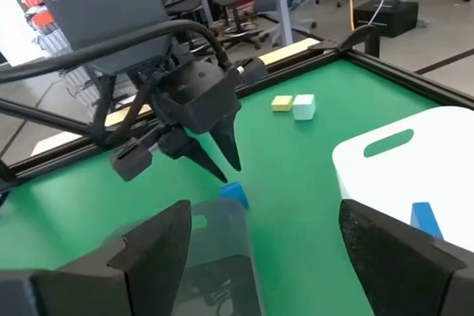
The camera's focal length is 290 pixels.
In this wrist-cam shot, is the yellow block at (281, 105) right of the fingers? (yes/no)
Yes.
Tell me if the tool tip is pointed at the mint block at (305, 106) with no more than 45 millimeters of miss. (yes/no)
No.
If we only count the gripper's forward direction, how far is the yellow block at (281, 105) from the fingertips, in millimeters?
399
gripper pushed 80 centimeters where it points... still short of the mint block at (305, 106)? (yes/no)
No.
